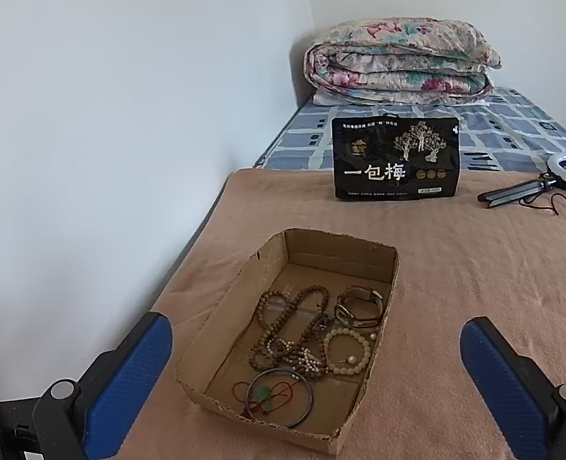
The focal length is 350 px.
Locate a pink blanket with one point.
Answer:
(453,314)

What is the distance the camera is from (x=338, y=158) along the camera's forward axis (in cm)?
60.1

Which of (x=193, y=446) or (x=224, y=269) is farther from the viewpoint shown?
(x=224, y=269)

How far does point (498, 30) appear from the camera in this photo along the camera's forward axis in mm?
1258

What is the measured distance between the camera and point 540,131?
0.889 meters

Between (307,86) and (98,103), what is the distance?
118.5 centimetres

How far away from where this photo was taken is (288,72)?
3.782 feet

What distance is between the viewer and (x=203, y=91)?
62.4 cm

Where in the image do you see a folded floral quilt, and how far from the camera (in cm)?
[399, 61], 109.8 cm

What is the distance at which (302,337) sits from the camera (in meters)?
0.383

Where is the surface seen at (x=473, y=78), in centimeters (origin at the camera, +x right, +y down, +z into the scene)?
(69.8, -56.1, 106.3)

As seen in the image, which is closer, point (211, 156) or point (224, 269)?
point (224, 269)

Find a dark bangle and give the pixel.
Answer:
(279, 395)

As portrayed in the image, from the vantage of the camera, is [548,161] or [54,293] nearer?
[54,293]

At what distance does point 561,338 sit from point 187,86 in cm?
69.2

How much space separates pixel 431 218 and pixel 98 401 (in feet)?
1.900

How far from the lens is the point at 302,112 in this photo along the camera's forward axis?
1.230 m

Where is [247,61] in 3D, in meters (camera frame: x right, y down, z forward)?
(-0.096, -0.424, 0.806)

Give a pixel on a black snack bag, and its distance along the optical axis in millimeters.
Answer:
[396, 159], 590 millimeters

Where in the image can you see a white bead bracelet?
(351, 353)

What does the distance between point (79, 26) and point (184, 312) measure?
0.396 meters

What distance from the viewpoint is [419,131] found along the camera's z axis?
1.853 ft

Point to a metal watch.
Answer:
(358,305)
